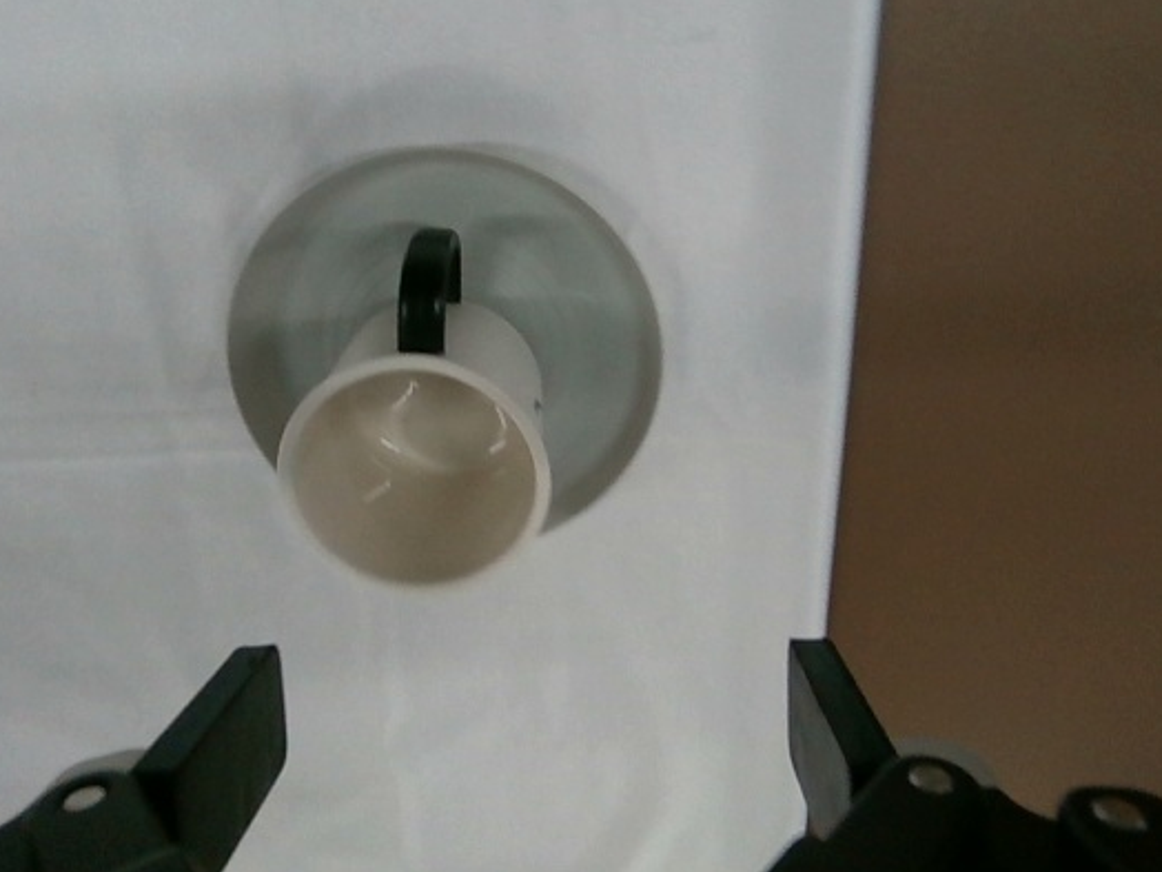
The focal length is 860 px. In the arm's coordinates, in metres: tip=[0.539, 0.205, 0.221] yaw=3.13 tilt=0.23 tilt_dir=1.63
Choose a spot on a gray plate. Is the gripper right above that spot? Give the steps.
Gray plate: at (546, 262)
Where the gripper would land: (554, 316)
Gap right in the picture ~ -0.002 m
Gap up in the picture ~ 0.024 m
Picture right, in the arm's axes = (cos(yaw), sin(yaw)) = (cos(3.13), sin(3.13)) = (-1.000, 0.012)
Picture up, in the arm's axes = (-sin(yaw), cos(yaw)) = (-0.012, -1.000)
Move = gap right * picture right + gap up * picture up = -0.002 * (-1.000, 0.012) + 0.024 * (-0.012, -1.000) = (0.002, -0.024) m
Target = tip + move = (0.539, 0.205) + (0.002, -0.024) = (0.541, 0.181) m
Distance to move = sqrt(0.002**2 + (-0.024)**2) = 0.024 m
Lined up (within 0.02 m)? 0.024 >= 0.02, so no
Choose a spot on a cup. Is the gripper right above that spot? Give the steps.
Cup: at (413, 458)
Where the gripper would land: (554, 316)
Gap right in the picture ~ -0.065 m
Gap up in the picture ~ -0.067 m
Picture right, in the arm's axes = (cos(yaw), sin(yaw)) = (cos(3.13), sin(3.13)) = (-1.000, 0.012)
Picture up, in the arm's axes = (-sin(yaw), cos(yaw)) = (-0.012, -1.000)
Move = gap right * picture right + gap up * picture up = -0.065 * (-1.000, 0.012) + (-0.067) * (-0.012, -1.000) = (0.066, 0.066) m
Target = tip + move = (0.539, 0.205) + (0.066, 0.066) = (0.605, 0.271) m
Distance to move = sqrt(0.066**2 + 0.066**2) = 0.093 m
Lined up (within 0.02 m)? 0.093 >= 0.02, so no
